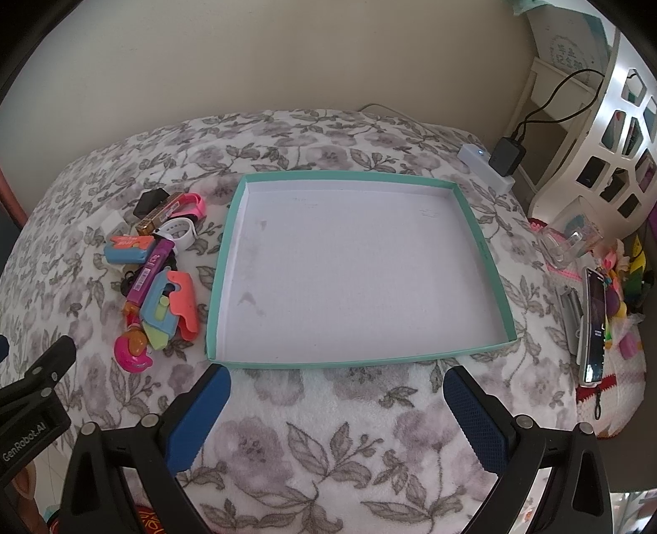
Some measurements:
Operator: Out of point (123, 246) and the black adapter at pixel (504, 157), which is closer in?
Robot: Point (123, 246)
Operator: Out of point (312, 183) and point (276, 506), which is closer in?
Robot: Point (276, 506)
Operator: Out of point (396, 490) and point (145, 347), which is closer in?
Robot: Point (396, 490)
Operator: What's the distance to point (332, 460) from the camera position?
Robot: 16.6 cm
Operator: Compute the depth of point (354, 468) in camera coordinates.
Robot: 16.2 cm
Operator: how far between the black adapter at pixel (504, 157) and point (332, 460)
Robot: 47.9 cm
